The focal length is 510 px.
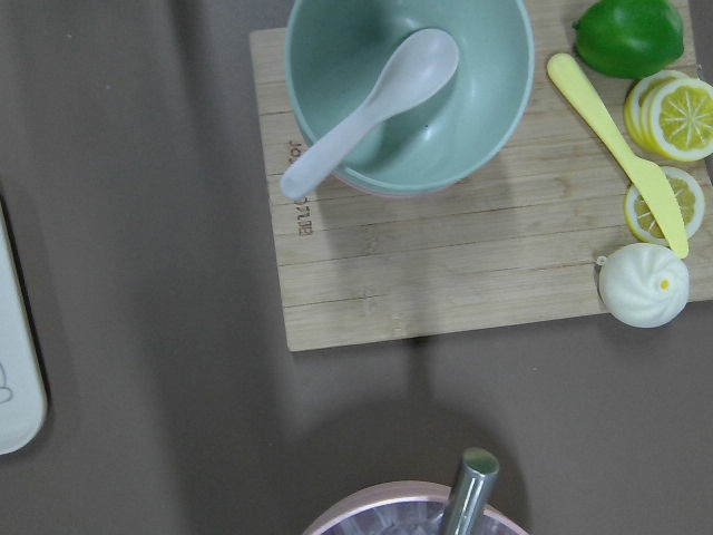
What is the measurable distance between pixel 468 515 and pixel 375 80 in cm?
25.6

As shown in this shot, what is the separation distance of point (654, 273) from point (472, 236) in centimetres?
12.3

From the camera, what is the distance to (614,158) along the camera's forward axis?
38.3 cm

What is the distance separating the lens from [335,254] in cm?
38.3

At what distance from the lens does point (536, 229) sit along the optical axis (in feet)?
1.26

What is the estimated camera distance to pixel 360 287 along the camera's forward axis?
0.38 metres

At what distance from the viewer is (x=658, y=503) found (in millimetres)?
388

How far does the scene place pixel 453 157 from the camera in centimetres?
31.2

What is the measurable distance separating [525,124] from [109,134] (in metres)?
0.31

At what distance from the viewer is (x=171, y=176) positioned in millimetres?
391

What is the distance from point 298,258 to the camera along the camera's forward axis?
0.38m

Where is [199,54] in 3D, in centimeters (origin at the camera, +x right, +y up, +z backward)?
(-12.0, 16.1, -39.1)

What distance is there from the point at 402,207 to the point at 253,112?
13.5 centimetres

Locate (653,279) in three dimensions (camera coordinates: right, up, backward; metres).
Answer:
(0.200, -0.009, -0.348)

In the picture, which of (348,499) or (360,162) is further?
(348,499)

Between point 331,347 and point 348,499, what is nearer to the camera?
point 348,499

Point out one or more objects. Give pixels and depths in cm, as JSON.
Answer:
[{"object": "green bowl", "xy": [479, 68], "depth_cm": 31.3}, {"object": "wooden cutting board", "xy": [446, 279], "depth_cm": 38.3}]

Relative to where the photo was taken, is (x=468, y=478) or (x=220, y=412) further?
(x=220, y=412)
